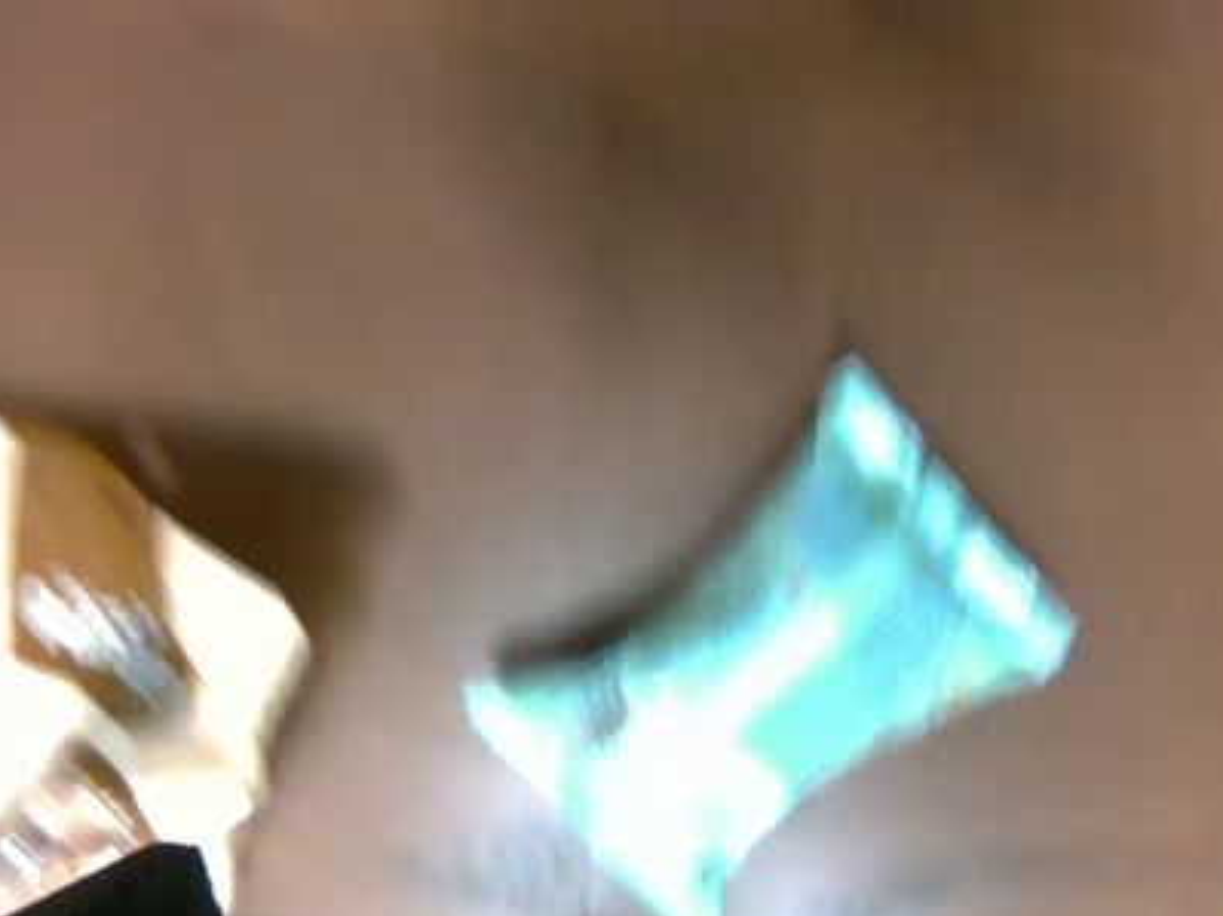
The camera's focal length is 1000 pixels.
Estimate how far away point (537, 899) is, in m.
0.282
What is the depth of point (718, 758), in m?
0.233
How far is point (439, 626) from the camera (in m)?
0.270
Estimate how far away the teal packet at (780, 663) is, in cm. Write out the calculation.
Physical size ≈ 13.1 cm
Opposite edges: (584, 837), (970, 496)
Size in the image = √((970 − 584)² + (837 − 496)²) = 515 px
Depth = focal length × physical size / size in the image = 1000 × 13.1 / 515 = 25.4 cm
